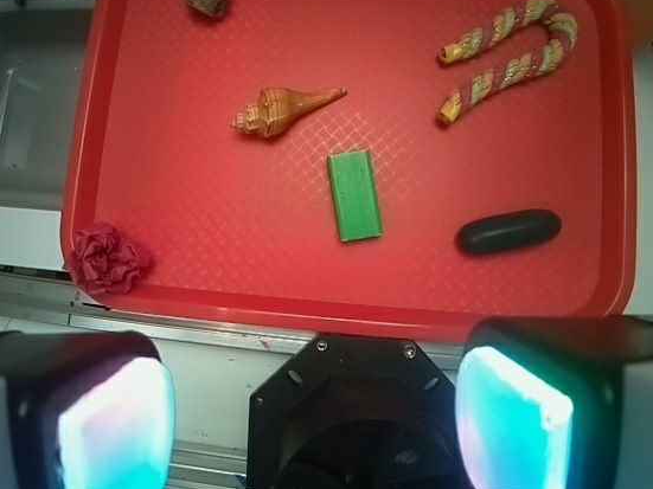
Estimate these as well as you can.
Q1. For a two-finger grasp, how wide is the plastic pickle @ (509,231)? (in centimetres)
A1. 2.6 centimetres.

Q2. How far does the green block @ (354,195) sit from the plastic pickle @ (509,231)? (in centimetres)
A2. 10.9 centimetres.

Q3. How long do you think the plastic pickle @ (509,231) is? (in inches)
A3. 2.9 inches.

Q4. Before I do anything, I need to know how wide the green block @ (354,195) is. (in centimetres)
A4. 3.0 centimetres.

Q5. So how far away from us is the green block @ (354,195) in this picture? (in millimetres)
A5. 274 millimetres.

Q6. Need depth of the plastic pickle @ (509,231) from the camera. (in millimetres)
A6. 265 millimetres.

